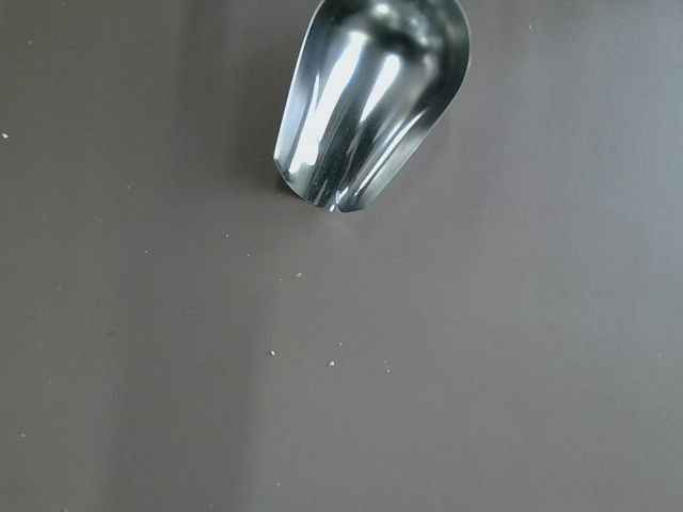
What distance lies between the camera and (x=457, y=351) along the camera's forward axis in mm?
331

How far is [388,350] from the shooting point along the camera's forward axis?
12.96 inches

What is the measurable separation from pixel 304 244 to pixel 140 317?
11.8 centimetres

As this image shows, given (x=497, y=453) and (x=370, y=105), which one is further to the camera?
(x=497, y=453)

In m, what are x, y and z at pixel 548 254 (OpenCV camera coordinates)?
(0.138, 0.000, 0.332)

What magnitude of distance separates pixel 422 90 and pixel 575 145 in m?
0.12

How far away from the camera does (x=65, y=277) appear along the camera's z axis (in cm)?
32.2

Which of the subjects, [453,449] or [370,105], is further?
[453,449]

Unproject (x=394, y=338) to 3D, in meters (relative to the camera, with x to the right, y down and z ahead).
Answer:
(0.034, 0.056, 0.329)

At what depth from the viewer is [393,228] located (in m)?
0.33

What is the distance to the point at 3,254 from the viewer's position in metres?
0.32

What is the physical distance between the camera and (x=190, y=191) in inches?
12.79

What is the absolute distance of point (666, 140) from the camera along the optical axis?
0.34 meters

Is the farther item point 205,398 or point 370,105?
point 205,398

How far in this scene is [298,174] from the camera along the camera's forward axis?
0.31 metres

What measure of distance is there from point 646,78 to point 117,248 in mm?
372

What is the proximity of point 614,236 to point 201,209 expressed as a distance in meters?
0.28

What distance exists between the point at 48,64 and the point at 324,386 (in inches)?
10.98

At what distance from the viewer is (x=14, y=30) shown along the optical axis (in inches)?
12.64

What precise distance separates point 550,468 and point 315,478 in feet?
0.52

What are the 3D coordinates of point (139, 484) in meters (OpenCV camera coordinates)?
(-0.134, 0.152, 0.324)
